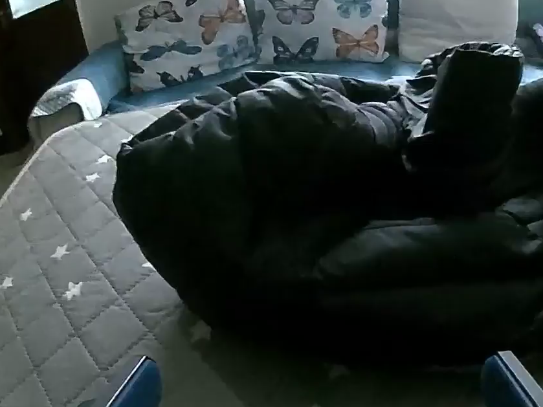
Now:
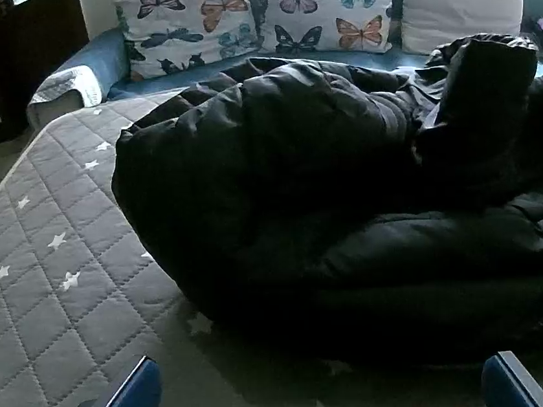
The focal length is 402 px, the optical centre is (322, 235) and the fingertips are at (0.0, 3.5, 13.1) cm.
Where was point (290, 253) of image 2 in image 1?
[287, 261]
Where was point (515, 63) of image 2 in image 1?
[500, 71]
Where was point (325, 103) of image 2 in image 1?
[317, 115]
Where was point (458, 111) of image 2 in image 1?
[446, 120]
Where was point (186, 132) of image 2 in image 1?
[183, 145]
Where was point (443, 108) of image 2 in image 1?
[430, 117]
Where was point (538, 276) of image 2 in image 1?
[533, 278]
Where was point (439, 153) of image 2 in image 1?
[429, 161]
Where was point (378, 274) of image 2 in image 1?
[372, 279]
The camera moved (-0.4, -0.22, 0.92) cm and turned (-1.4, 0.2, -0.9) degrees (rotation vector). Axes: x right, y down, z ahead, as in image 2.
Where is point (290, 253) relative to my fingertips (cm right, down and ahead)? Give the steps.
Same point in image 1: (287, 261)
Lens distortion: small
With the camera's turn undone = (287, 261) rotated by (1.4, -0.2, 0.9) degrees = (285, 251)
Shift in x = 285 − 290 = -5 px, too small to triangulate
Estimated depth ≈ 25.7 cm
Right of the camera = (x − centre x) × depth ÷ focal length = (290 − 322) × 25.7 ÷ 402 = -2.0 cm
Down from the camera = (y − centre y) × depth ÷ focal length = (253 − 235) × 25.7 ÷ 402 = 1.2 cm
Offset = (right, down, depth) − fingertips = (-2.0, 1.2, 25.7) − (0.0, 3.5, 13.1) = (-2.0, -2.3, 12.6) cm
Is that point where the fingertips would close? no
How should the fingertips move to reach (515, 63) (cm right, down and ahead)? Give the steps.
Same point in image 1: (500, 71)
Lens distortion: too large to triangulate
Estimated depth ≈ 23.4 cm
Right of the camera ≈ 13.3 cm
Down from the camera ≈ -11.8 cm
Offset = (right, down, depth) − fingertips = (13.3, -11.8, 23.4) − (0.0, 3.5, 13.1) = (13.3, -15.3, 10.3) cm
Is that point where the fingertips would close? no
